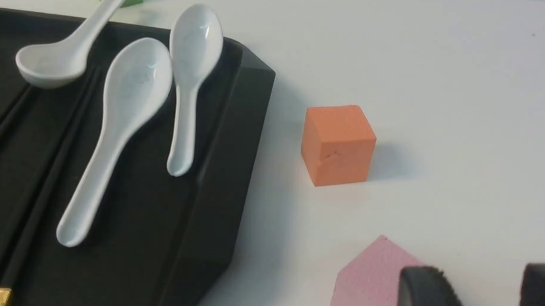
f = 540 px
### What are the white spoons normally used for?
Eating or serving food

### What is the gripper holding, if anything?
Nothing

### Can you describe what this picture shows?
White spoons lie in a black tray on a white surface, with an orange cube and a pink object beside it and dark gripper tips at the bottom right.

### distance camera the pink cube @ (372, 299)
Write numbers in words.
nine inches

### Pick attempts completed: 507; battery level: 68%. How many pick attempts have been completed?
507 pick attempts have been completed.

### Looking at this photo, what's the depth of the spot at (382, 164)? Write numbers in words.
fourteen inches

